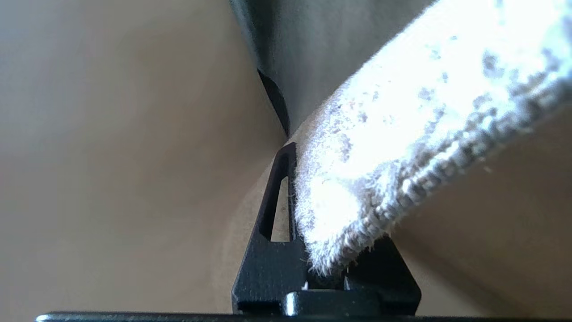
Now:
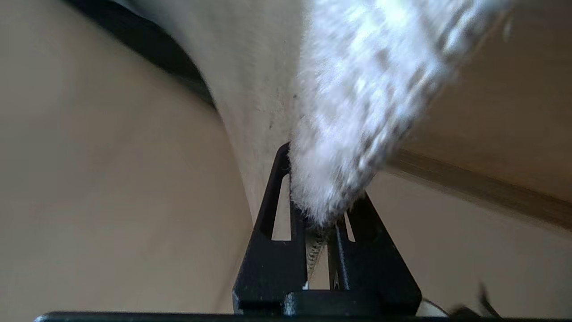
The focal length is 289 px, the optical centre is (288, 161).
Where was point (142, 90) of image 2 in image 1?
[263, 145]
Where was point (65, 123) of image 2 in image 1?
[204, 154]
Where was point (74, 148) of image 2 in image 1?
[197, 176]
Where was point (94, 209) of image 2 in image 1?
[180, 233]
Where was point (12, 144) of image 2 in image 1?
[165, 158]
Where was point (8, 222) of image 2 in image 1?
[124, 221]
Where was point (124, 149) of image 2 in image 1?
[226, 189]
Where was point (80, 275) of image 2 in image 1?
[135, 293]
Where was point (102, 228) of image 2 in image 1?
[175, 253]
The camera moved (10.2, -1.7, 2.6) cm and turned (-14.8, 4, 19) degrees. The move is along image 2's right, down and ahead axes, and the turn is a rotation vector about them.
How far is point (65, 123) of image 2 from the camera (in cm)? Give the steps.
Same point in image 1: (204, 154)
Lens distortion: small
With the camera's turn undone = (204, 154) rotated by (14.8, -4, -19) degrees = (169, 111)
Shift in x = 169 - 65 = 104 px
Pixels from centre = 169 - 288 = -119 px
Depth = (focal length * move right - pixels from centre * move ahead) / shift = (289 * 10.2 - (-119) * 2.6) / 104 = (2947.8 - (-309.4)) / 104 = 3257.2 / 104 = 31.3 cm
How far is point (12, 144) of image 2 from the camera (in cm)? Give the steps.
Same point in image 1: (165, 158)
Lens distortion: too large to triangulate
Estimated depth: about 27.0 cm
